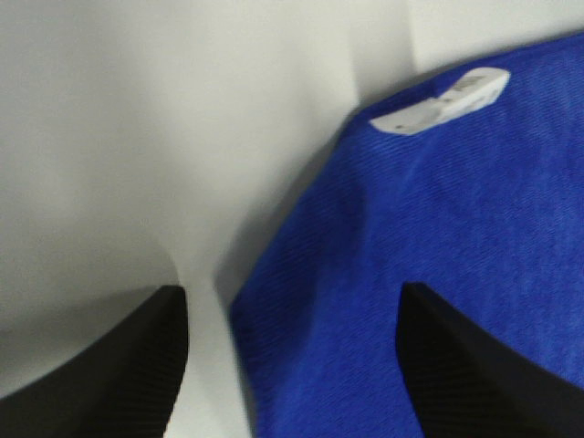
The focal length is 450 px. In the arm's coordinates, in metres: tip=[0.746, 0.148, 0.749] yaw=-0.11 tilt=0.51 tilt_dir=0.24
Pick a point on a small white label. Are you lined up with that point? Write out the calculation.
Small white label: at (481, 86)
Spot straight below the gripper: (285, 313)
Offset right in the picture ~ 0.050 m
Offset up in the picture ~ 0.061 m
Picture right, in the arm's axes = (cos(yaw), sin(yaw)) = (cos(-0.11), sin(-0.11)) = (0.994, -0.110)
Picture up, in the arm's axes = (-sin(yaw), cos(yaw)) = (0.110, 0.994)
Move = offset right * picture right + offset up * picture up = 0.050 * (0.994, -0.110) + 0.061 * (0.110, 0.994) = (0.056, 0.055) m
Goal = tip + move = (0.746, 0.148) + (0.056, 0.055) = (0.802, 0.203) m
Distance to move = sqrt(0.056**2 + 0.055**2) = 0.078 m
Lined up (within 0.02 m)? 0.078 >= 0.02, so no
